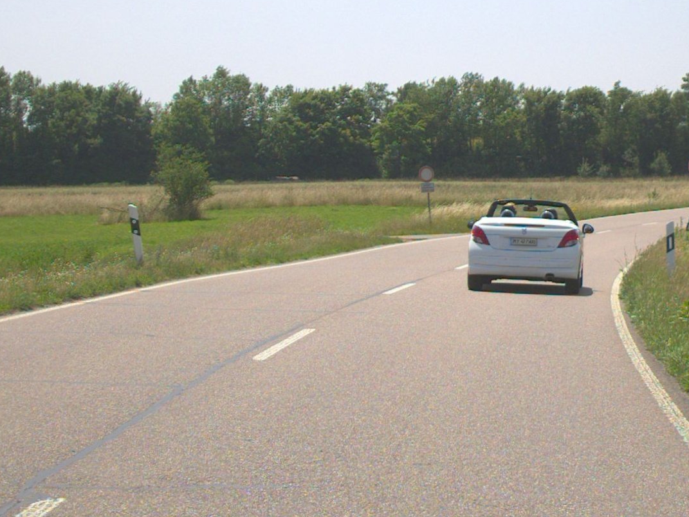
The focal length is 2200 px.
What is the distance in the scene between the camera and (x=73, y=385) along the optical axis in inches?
625

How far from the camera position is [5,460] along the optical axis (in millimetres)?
11767

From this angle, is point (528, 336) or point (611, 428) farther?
point (528, 336)

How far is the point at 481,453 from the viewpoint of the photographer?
12296mm

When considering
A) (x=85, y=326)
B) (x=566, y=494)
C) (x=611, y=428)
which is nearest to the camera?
(x=566, y=494)

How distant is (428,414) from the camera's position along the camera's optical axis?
14.4 metres

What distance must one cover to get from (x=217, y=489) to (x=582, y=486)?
1.84 m

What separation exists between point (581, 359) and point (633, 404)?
13.4 ft

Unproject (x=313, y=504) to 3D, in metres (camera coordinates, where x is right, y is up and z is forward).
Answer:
(-0.14, -1.13, 10.30)

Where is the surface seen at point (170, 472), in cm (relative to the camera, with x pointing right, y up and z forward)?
(-90, -109, 1143)

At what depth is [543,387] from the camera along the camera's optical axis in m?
16.3

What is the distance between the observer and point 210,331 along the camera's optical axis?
21420 millimetres

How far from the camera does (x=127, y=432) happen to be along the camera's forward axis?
13208 mm

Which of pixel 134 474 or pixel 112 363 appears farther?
pixel 112 363

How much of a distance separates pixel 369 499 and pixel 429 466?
1.29 metres

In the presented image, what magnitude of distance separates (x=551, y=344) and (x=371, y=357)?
2365 millimetres

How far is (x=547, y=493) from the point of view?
10.7 meters

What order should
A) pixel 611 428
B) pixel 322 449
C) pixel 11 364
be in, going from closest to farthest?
pixel 322 449 < pixel 611 428 < pixel 11 364

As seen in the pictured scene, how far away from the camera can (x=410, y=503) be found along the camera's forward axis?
408 inches

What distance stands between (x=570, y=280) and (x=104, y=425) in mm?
19143

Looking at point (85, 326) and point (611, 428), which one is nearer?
point (611, 428)

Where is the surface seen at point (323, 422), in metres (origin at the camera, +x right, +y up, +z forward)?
(-0.13, -1.02, 13.81)

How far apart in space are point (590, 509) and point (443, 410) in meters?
4.43
